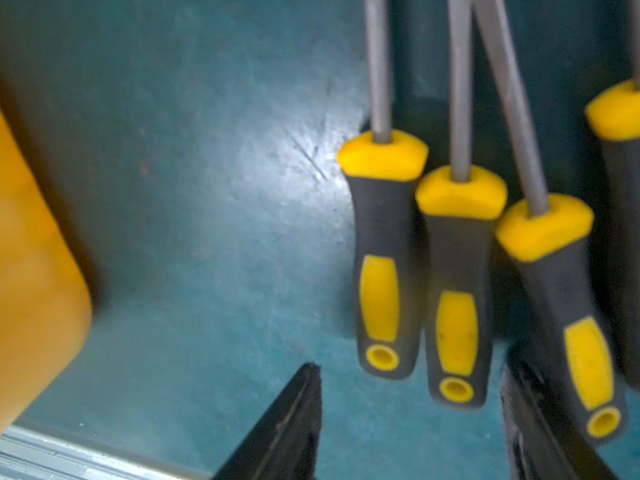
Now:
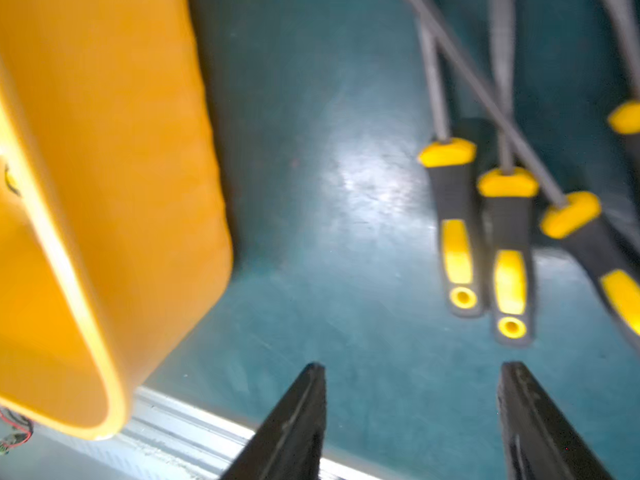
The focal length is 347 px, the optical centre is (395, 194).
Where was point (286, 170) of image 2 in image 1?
[135, 178]
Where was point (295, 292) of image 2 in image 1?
[187, 334]
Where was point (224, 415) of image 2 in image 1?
[139, 464]
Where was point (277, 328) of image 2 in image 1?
[175, 376]
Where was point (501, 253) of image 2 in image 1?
[445, 295]
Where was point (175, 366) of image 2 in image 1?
[62, 413]
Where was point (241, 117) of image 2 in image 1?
[50, 100]
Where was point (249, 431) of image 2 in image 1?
[171, 479]
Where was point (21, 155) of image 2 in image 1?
out of view
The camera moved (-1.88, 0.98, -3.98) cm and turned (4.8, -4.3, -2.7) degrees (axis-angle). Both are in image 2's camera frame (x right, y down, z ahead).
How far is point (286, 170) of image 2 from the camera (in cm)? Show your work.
Match in image 1: (135, 178)
Lens distortion: small
With the camera's turn undone = (135, 178) rotated by (-4.8, 4.3, 2.7) degrees = (174, 196)
Shift in x = 174 - 286 = -112 px
Pixels from centre = 174 - 395 = -221 px
Depth = (focal length * move right - pixels from centre * move ahead) / shift = (347 * (-1.88) - (-221) * (-3.98)) / (-112) = (-652.36 - 879.58) / (-112) = -1531.94 / (-112) = 13.7 cm
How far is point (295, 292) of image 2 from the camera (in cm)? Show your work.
Match in image 1: (187, 334)
Lens distortion: small, but non-square pixels can throw off triangulation
Depth by eye: about 15.9 cm
